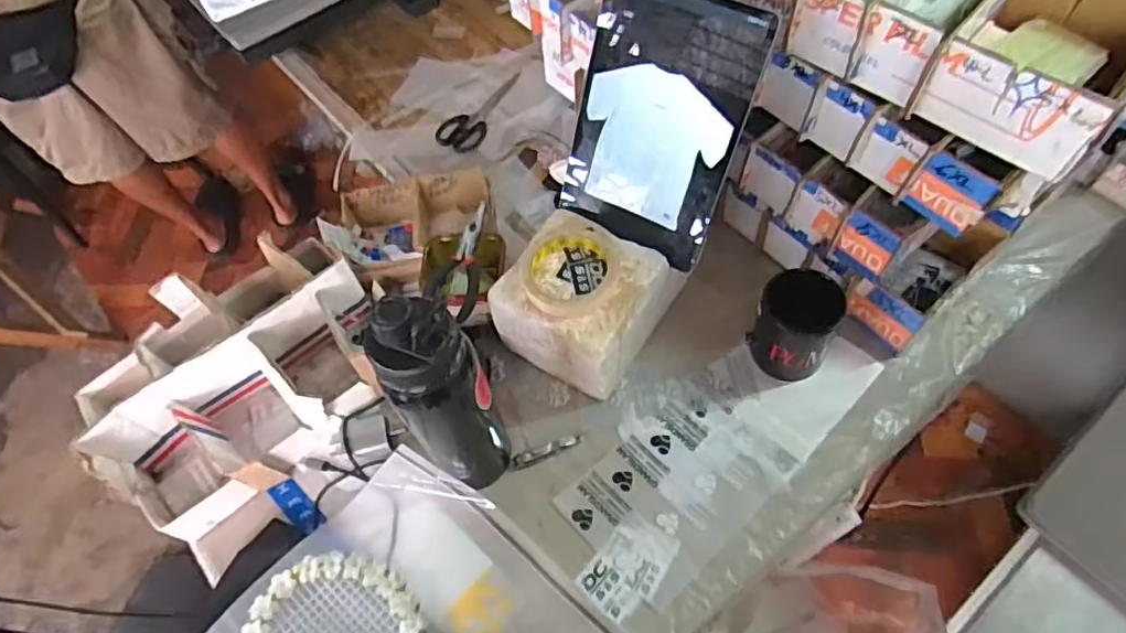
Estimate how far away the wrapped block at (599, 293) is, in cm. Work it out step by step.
Edges: (628, 240), (543, 372)
True size across the view ≈ 16.6 cm
Apparent size = √((628 − 543)² + (372 − 240)²) = 157 px
Focal length ≈ 660 px
Depth = focal length × true size ÷ apparent size = 660 × 16.6 ÷ 157 = 69.8 cm
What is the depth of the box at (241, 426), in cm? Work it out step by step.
Edges: (108, 487), (359, 276)
True size across the view ≈ 34.6 cm
Apparent size = √((359 − 108)² + (487 − 276)²) = 328 px
Depth = focal length × true size ÷ apparent size = 660 × 34.6 ÷ 328 = 69.6 cm
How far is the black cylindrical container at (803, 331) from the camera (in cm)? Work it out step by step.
Edges: (820, 271), (768, 376)
True size across the view ≈ 12.2 cm
Apparent size = √((820 − 768)² + (376 − 271)²) = 117 px
Depth = focal length × true size ÷ apparent size = 660 × 12.2 ÷ 117 = 68.8 cm
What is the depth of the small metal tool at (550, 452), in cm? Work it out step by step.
Edges: (511, 465), (581, 437)
True size across the view ≈ 7.9 cm
Apparent size = √((581 − 511)² + (465 − 437)²) = 75 px
Depth = focal length × true size ÷ apparent size = 660 × 7.9 ÷ 75 = 69.5 cm
